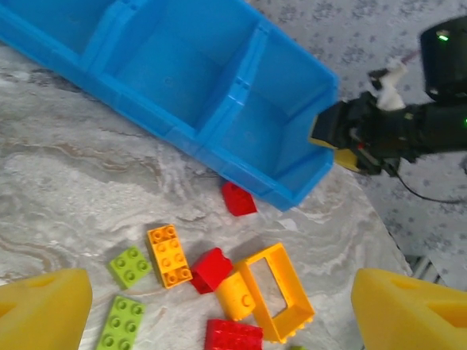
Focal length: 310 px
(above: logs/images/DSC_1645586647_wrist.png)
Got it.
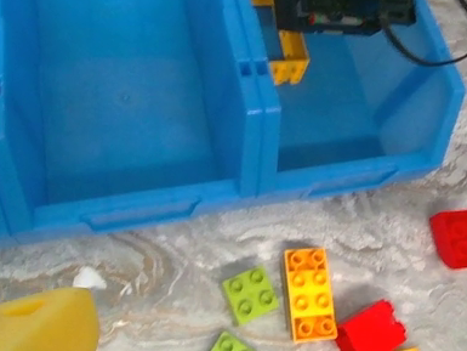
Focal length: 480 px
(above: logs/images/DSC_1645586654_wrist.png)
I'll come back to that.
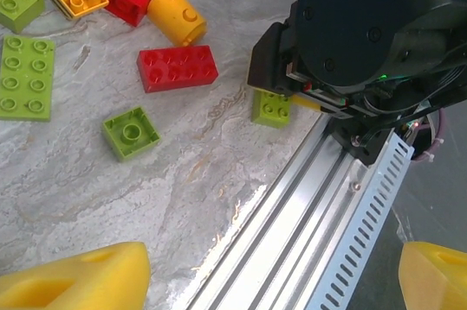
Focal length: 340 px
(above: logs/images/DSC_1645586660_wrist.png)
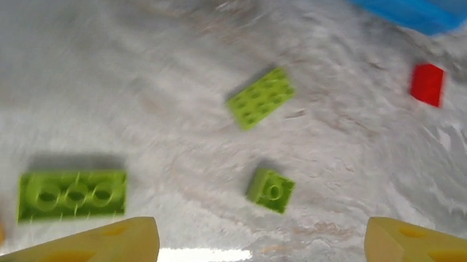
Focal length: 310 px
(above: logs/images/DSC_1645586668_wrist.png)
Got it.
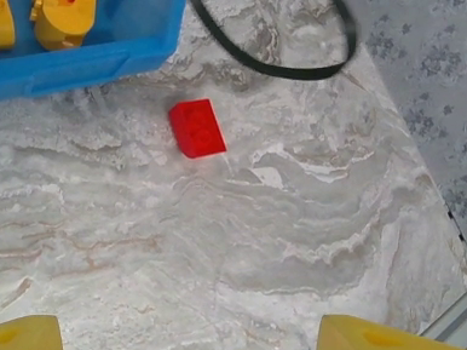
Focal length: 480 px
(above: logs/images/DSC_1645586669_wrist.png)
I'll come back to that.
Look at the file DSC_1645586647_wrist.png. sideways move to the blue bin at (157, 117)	Left by 73 millimetres.
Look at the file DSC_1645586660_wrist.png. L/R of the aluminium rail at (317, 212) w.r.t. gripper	Right.
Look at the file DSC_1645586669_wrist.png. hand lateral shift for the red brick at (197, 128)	Right by 8 millimetres.
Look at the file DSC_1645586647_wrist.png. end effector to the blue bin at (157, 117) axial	281 millimetres.
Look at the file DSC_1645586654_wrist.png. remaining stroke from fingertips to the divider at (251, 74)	216 millimetres.
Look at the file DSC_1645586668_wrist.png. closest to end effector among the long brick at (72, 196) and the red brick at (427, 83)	The long brick.
